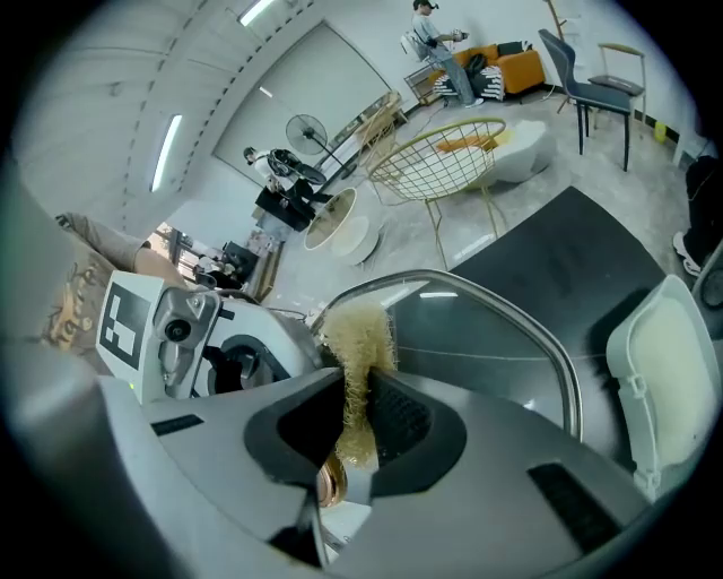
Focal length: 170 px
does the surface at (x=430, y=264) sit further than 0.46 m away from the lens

yes

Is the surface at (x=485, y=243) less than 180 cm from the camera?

yes

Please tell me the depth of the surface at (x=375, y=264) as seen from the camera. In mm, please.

1385 mm

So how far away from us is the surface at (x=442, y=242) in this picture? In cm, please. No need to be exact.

101 cm

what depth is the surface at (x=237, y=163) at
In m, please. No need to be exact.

2.89 m

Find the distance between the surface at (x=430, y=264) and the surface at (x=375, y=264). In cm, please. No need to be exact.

48 cm

